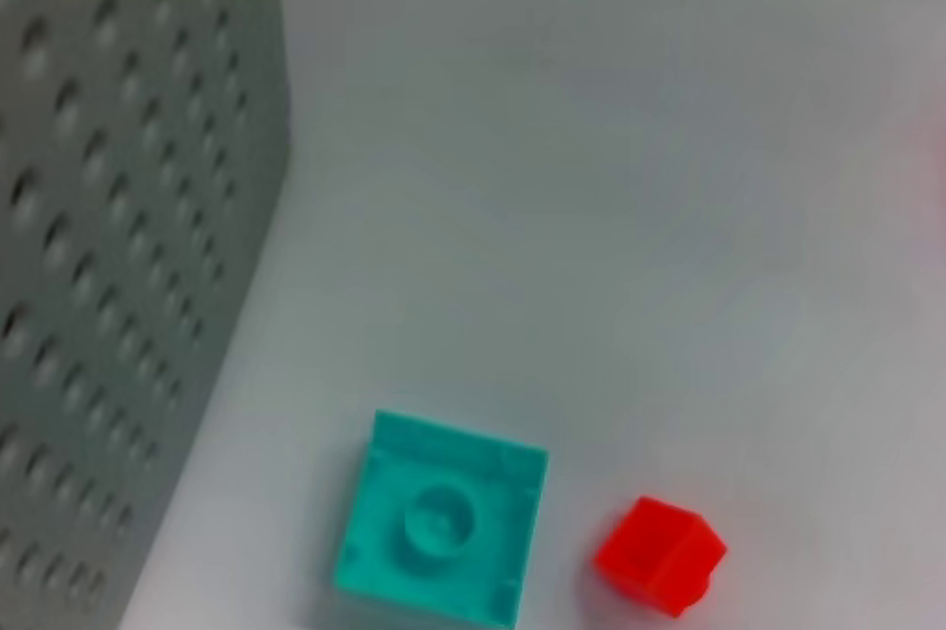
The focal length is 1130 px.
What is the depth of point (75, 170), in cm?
11.7
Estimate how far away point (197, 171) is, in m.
0.16
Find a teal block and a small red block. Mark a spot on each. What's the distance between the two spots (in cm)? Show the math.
Teal block: pixel (445, 508), depth ≈ 20.2 cm
Small red block: pixel (662, 552), depth ≈ 19.4 cm
Difference across the image ≈ 3.7 cm
Depth difference = 20.2 − 19.4 = 0.8 cm
Straight-line distance = √(difference across the image² + depth difference²) = √(3.7² + 0.8²) = 3.8 cm
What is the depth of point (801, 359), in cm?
21.7
